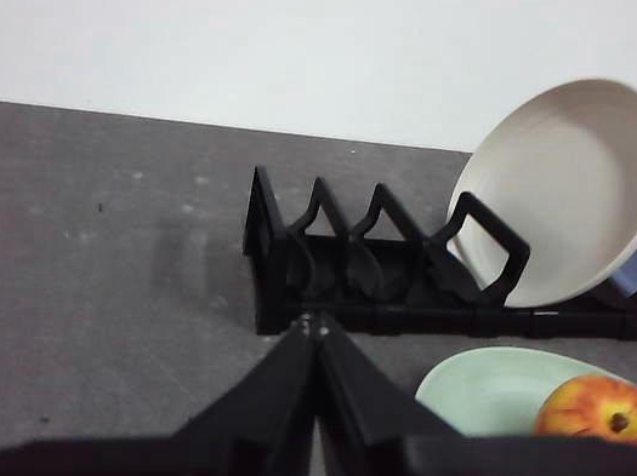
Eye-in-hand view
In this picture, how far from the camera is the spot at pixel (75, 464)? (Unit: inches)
2.2 inches
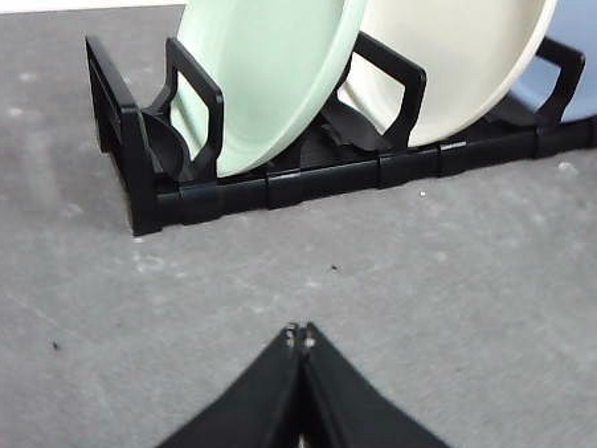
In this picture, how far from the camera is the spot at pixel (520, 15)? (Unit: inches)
14.4 inches
